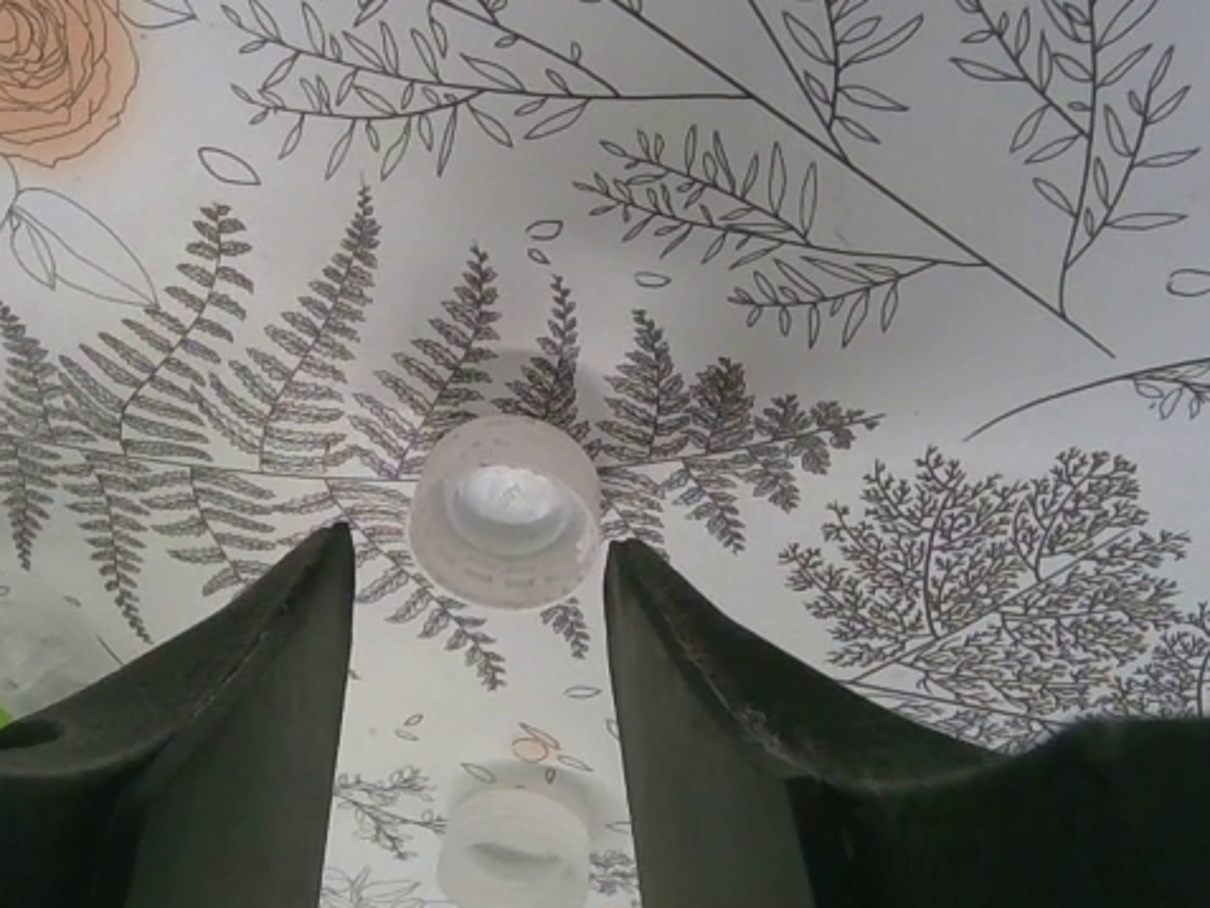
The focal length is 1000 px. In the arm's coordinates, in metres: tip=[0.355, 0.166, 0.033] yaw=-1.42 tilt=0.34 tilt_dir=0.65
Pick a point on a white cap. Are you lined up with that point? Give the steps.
White cap: pixel (506, 511)
Going straight down, the gripper lands at: (477, 552)
Gap right in the image ≈ 0.003 m
Gap up in the image ≈ 0.005 m
Image right, in the arm's axes = (cos(yaw), sin(yaw)) = (cos(-1.42), sin(-1.42)) = (0.150, -0.989)
Image up, in the arm's axes = (-sin(yaw), cos(yaw)) = (0.989, 0.150)
Move = gap right × image right + gap up × image up = 0.003 × (0.150, -0.989) + 0.005 × (0.989, 0.150) = (0.005, -0.002) m
Goal = tip + move = (0.355, 0.166) + (0.005, -0.002) = (0.360, 0.164) m
Distance to move = √(0.005² + (-0.002)²) = 0.005 m
Lined up (within 0.02 m)? 0.005 < 0.02, so yes
